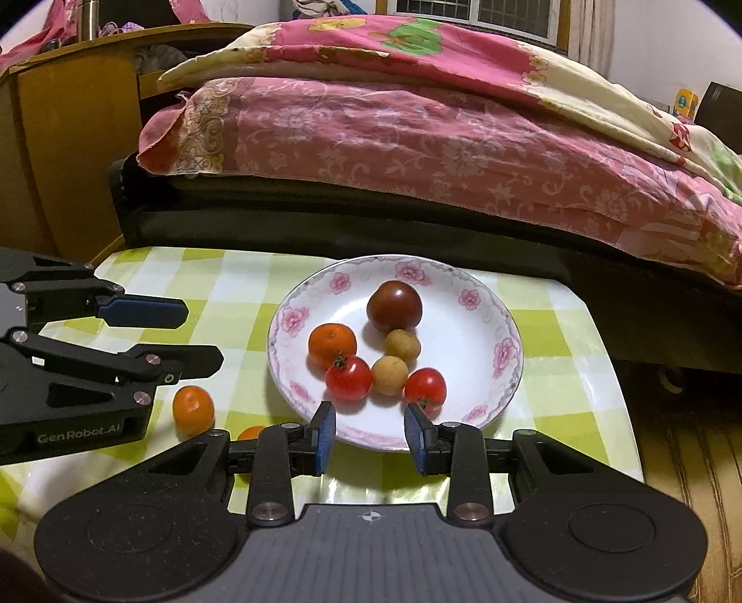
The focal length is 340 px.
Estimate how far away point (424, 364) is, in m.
0.253
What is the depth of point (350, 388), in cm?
21.3
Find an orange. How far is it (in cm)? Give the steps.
Location: (333, 345)
Edge pixels: (308, 361), (351, 330)
Apparent size = sqrt((351 - 308)^2 + (361 - 330)^2) = 53 px
True size: about 3.8 cm
Distance from the camera = focal length * true size / apparent size = 340 * 3.8 / 53 = 24.4 cm
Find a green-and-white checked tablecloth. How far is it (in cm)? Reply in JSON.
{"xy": [232, 279], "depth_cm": 31.9}
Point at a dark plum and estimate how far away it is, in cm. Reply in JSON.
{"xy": [394, 306], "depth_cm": 25.1}
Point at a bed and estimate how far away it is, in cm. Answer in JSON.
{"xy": [418, 139], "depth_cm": 27.4}
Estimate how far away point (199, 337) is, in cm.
26.9
